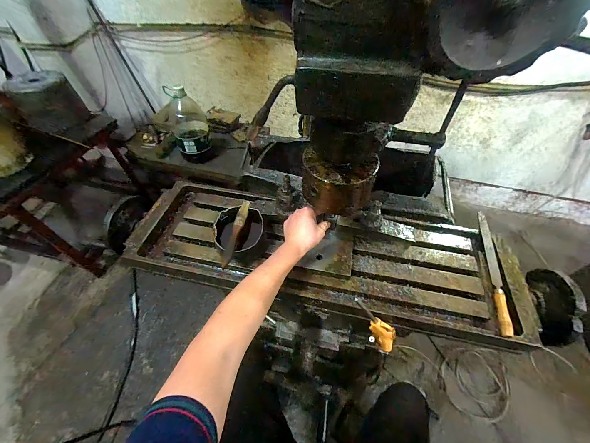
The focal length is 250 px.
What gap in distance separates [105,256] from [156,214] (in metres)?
1.22

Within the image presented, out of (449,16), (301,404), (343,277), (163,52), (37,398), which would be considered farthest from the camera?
(163,52)

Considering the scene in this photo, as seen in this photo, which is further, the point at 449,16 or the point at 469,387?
the point at 469,387

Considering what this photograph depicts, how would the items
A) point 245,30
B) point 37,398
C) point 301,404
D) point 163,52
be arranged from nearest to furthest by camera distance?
point 301,404 → point 37,398 → point 245,30 → point 163,52

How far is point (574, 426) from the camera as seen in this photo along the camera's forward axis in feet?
3.65

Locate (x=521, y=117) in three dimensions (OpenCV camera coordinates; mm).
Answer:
(1190, -549, 1321)

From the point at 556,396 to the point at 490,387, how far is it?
33.6 centimetres

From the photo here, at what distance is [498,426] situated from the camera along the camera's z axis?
1.08 m

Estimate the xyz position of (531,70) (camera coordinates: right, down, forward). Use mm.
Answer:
(1111, -709, 1177)

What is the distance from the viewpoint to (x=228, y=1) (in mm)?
1327

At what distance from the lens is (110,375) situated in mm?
1132

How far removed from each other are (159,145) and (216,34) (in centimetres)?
72.0

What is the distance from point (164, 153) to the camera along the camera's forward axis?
1.60m

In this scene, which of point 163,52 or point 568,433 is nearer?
point 568,433

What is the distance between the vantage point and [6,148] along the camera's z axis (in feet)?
3.77

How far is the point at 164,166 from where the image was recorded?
1.67 m

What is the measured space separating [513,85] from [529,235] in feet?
3.50

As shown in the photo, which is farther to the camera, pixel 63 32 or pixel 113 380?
pixel 63 32

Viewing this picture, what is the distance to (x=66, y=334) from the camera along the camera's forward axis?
1.23m

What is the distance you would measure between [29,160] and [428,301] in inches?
67.23

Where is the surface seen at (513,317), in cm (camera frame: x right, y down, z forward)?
(39.9, 17.4, 45.8)

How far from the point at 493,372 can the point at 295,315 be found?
113.7 centimetres

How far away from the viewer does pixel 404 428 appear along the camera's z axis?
562 millimetres
